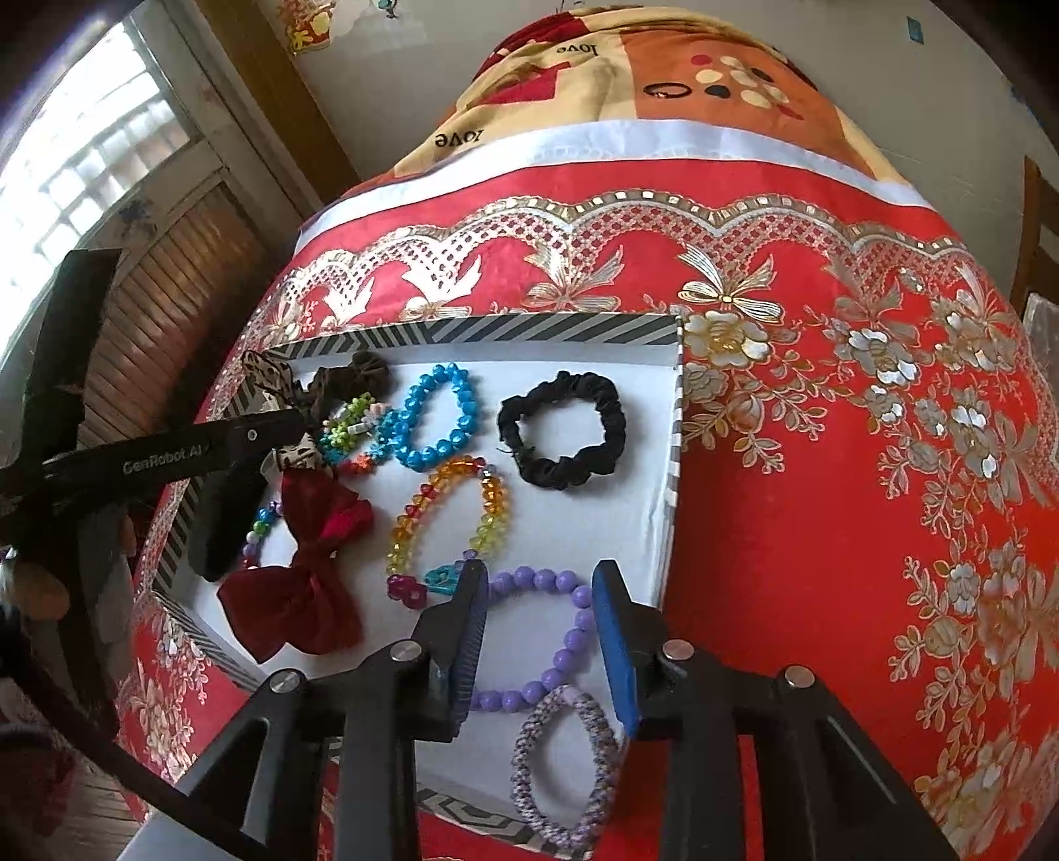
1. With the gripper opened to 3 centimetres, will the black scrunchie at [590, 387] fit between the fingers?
No
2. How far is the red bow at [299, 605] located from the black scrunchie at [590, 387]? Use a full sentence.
The segment joining the red bow at [299, 605] and the black scrunchie at [590, 387] has a length of 18.5 centimetres.
